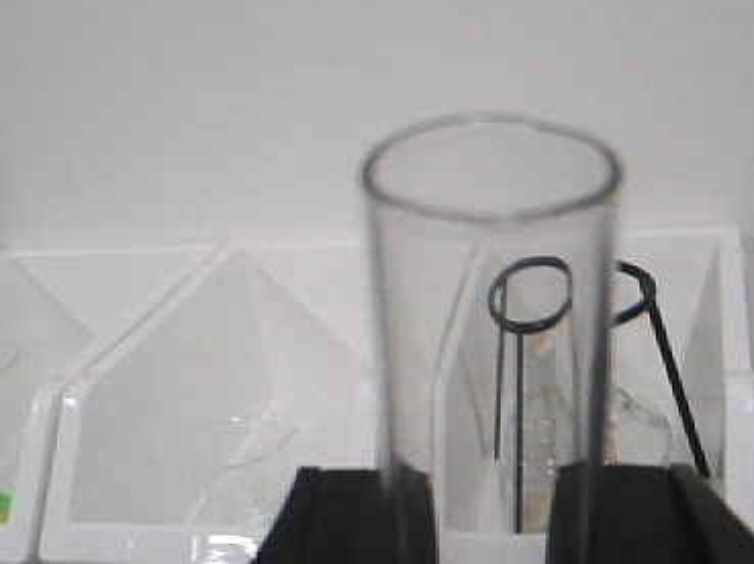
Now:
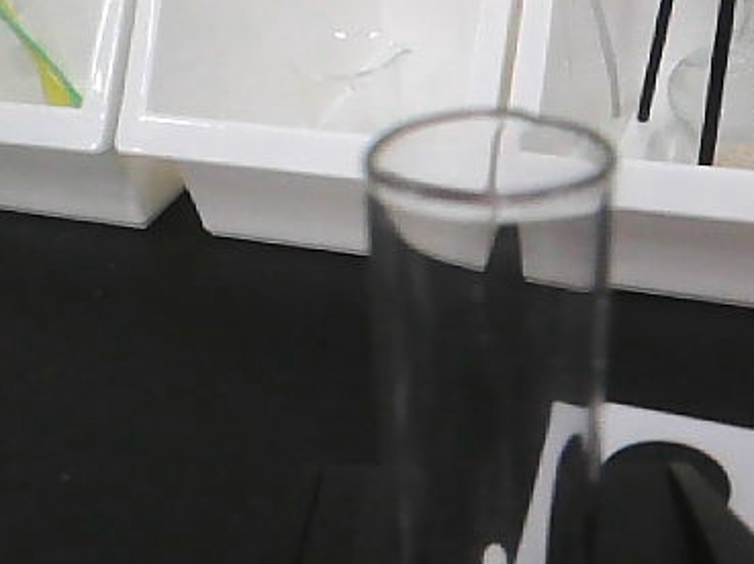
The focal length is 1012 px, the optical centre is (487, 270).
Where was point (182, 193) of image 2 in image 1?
out of view
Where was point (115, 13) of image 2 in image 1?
[38, 436]
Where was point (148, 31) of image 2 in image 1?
[68, 450]
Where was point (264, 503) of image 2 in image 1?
out of view
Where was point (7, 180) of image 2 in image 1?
out of view
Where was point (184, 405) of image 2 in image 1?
out of view
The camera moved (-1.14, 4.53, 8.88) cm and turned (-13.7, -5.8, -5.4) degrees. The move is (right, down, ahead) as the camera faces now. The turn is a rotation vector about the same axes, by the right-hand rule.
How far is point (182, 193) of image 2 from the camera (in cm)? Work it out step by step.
Match in image 1: out of view, so can't triangulate
Depth ≈ 47.6 cm
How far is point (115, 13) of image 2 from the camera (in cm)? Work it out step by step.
Match in image 1: (38, 436)
Lens distortion: small
With the camera's turn undone = (38, 436) rotated by (13.7, 5.8, 5.4) degrees = (156, 154)
Disparity in y = 154 - 13 = 141 px
Pixels from centre = 154 - 270 = -116 px
Depth = (focal length · move down - pixels from centre · move ahead) / disparity = (1012 · 4.53 - (-116) · 8.88) / 141 = (4584.36 - (-1030.08)) / 141 = 5614.44 / 141 = 39.8 cm
